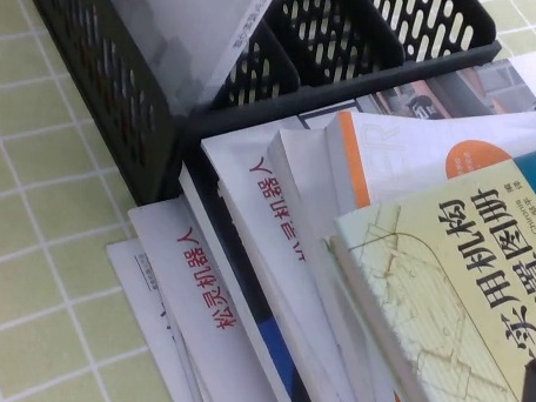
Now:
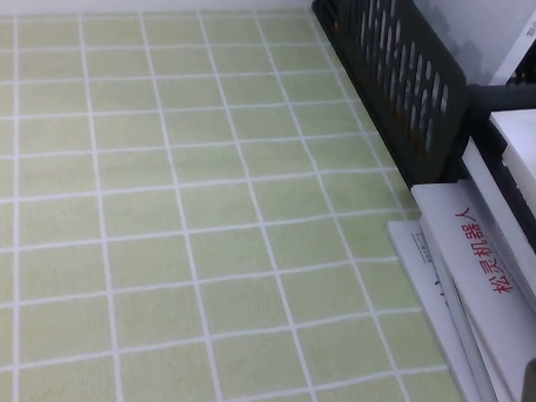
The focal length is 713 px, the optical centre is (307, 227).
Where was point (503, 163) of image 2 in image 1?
[218, 194]
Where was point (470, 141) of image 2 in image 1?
[184, 167]
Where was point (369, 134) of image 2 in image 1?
[82, 124]
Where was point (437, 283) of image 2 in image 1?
[164, 315]
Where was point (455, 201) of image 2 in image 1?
[177, 222]
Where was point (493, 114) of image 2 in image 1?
[203, 142]
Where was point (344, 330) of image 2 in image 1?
[62, 394]
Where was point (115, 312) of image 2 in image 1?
out of view
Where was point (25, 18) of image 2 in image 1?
out of view
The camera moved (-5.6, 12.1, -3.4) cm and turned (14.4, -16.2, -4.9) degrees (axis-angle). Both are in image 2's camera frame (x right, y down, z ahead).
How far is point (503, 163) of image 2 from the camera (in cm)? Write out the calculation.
Match in image 1: (218, 194)
Lens distortion: small
With the camera's turn undone = (218, 194) rotated by (-14.4, 16.2, 4.9) degrees = (417, 378)
Parallax in y = 378 - 163 = 215 px
Pixels from centre = 378 - 227 = 151 px
Depth = (focal length * move down - pixels from centre * move ahead) / parallax = (713 * 12.1 - 151 * (-3.4)) / 215 = (8627.3 - (-513.4)) / 215 = 9140.7 / 215 = 42.5 cm
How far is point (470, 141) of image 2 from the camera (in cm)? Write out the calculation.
Match in image 1: (184, 167)
Lens distortion: small
With the camera's turn undone = (184, 167) rotated by (-14.4, 16.2, 4.9) degrees = (386, 347)
Parallax in y = 347 - 141 = 206 px
Pixels from centre = 347 - 227 = 120 px
Depth = (focal length * move down - pixels from centre * move ahead) / parallax = (713 * 12.1 - 120 * (-3.4)) / 206 = (8627.3 - (-408)) / 206 = 9035.3 / 206 = 43.9 cm
